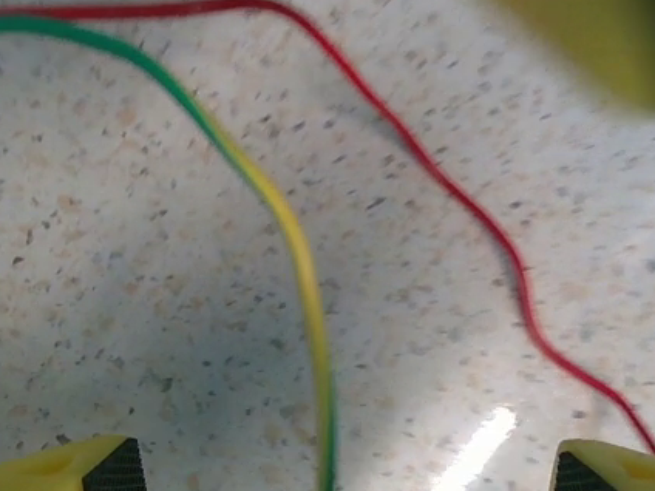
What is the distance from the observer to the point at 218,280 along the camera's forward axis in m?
0.14

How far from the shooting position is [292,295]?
5.61 inches

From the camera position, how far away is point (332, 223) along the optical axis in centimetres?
14.6

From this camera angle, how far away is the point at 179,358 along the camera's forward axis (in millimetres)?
136

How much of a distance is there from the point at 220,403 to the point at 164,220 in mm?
44

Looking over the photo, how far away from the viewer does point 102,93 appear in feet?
0.46

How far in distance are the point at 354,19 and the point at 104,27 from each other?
61mm

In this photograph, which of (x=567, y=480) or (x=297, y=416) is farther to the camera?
(x=297, y=416)

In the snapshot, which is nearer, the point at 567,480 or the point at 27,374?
the point at 567,480

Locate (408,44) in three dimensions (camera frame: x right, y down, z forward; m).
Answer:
(0.021, -0.052, 0.156)

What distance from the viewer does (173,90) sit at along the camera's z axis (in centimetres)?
14.3

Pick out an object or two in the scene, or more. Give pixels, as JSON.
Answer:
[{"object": "green-yellow strand", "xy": [305, 295]}]

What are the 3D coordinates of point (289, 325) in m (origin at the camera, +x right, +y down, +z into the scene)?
(-0.009, 0.019, 0.141)

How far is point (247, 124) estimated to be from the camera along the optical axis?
145mm

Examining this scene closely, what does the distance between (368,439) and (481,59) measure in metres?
0.10

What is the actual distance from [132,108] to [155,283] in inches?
1.62

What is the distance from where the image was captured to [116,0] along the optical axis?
0.468ft
